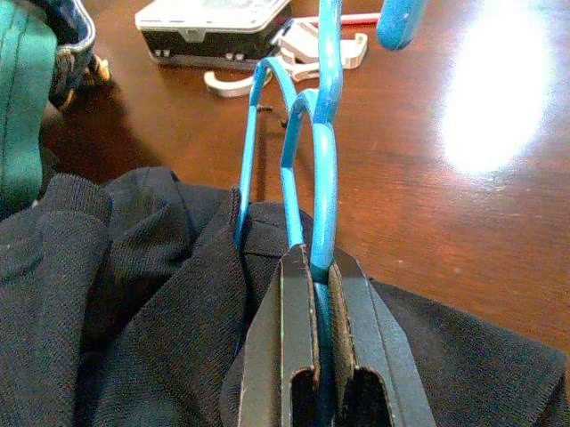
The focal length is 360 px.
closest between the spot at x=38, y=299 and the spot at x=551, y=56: spot at x=38, y=299
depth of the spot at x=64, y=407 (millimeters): 92
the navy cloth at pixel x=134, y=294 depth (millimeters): 136
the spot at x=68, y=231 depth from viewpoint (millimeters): 133
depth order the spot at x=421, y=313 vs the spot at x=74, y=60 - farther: spot at x=74, y=60
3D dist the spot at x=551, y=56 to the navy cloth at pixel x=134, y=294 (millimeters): 359
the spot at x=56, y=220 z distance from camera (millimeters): 131
